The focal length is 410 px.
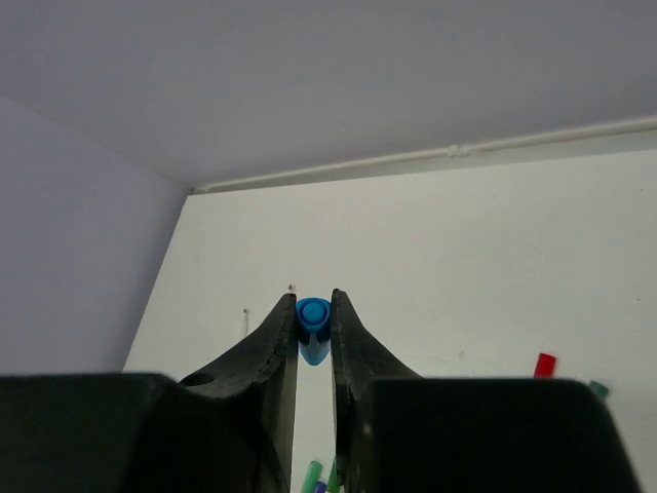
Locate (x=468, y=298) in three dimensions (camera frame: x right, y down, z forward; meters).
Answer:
(0.128, 0.045, 0.375)

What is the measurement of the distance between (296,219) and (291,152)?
0.095m

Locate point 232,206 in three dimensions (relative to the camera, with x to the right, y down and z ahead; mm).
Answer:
(-174, -75, 720)

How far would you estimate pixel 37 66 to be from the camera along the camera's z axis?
0.529 m

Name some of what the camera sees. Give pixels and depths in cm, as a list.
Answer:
- blue cap (311,328): 12.7 cm

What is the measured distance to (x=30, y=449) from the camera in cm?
3.2

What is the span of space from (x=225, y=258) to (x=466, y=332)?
17.02 inches

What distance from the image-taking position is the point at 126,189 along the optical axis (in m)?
0.783

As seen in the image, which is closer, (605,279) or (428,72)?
(605,279)

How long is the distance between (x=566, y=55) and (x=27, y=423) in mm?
363

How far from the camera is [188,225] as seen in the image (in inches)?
31.72

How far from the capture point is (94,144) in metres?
0.738

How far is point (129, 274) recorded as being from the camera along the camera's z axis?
79.6 cm

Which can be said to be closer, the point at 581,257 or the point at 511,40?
the point at 511,40

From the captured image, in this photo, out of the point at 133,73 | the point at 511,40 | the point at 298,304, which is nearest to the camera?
the point at 298,304

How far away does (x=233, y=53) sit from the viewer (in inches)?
15.64

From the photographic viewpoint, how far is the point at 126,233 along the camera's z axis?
0.788m

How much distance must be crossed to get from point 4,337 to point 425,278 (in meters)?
0.691
